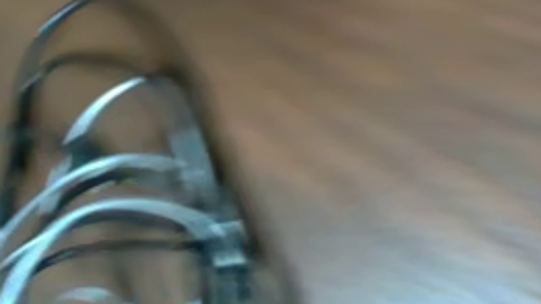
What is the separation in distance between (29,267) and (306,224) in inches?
7.20

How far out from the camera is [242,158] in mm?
277

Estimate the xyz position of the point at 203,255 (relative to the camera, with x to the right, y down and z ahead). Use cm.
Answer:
(-2.8, 4.4, 28.9)

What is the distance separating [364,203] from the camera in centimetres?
24.1

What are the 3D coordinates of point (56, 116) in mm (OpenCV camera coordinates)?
(-112, -19, 358)

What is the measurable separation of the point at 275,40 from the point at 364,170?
66 mm

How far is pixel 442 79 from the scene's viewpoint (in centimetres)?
22.3

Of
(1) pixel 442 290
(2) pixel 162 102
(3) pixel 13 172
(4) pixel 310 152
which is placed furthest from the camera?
(3) pixel 13 172

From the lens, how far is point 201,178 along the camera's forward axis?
0.953ft

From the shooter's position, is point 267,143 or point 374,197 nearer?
point 374,197

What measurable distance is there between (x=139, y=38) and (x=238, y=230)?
0.108 meters

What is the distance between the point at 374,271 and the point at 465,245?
0.036m

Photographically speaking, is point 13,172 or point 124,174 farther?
point 13,172

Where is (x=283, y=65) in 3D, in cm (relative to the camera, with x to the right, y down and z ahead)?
(0.6, -3.5, 26.5)

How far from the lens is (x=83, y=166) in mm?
342

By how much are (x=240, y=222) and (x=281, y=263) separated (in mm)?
26

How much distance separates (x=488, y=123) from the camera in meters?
0.213

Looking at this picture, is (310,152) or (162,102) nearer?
(310,152)

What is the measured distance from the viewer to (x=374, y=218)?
0.238 m

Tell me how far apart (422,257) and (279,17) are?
110mm

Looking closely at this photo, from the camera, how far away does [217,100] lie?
287 mm

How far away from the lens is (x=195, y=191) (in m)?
0.293

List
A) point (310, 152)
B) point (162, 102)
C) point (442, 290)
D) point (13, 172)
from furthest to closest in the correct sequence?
point (13, 172) → point (162, 102) → point (310, 152) → point (442, 290)
